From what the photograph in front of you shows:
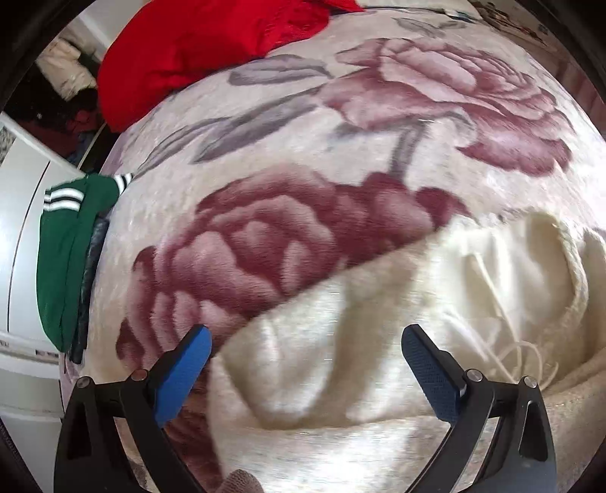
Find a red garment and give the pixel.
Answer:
[205, 46]

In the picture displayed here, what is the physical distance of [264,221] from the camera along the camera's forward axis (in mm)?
206

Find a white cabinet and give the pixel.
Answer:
(19, 228)

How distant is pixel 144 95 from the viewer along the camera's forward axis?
394 mm

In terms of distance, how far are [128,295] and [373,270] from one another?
0.275 metres

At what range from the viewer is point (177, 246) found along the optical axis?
8.80 inches

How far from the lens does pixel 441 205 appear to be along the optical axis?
0.170 metres

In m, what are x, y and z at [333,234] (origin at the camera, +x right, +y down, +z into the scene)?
(0.023, -0.018, 0.186)

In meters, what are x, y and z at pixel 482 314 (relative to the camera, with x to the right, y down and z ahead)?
(0.121, 0.038, 0.122)

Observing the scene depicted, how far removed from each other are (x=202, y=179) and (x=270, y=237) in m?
0.134

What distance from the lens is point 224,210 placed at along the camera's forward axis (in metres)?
0.223

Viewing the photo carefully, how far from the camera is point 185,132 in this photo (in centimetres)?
31.6

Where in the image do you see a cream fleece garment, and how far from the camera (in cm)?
[379,334], 13.0 cm

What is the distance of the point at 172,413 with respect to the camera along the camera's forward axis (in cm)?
6.1

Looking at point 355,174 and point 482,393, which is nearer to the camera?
point 482,393

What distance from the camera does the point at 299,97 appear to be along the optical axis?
268 mm

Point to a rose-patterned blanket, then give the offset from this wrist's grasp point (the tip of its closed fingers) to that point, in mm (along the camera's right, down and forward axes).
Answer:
[303,171], offset (-1, -119, 86)

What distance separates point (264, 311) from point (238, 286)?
0.107ft

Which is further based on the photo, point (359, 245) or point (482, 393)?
point (359, 245)

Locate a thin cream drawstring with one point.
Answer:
(516,343)

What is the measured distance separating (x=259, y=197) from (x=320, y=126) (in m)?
0.111
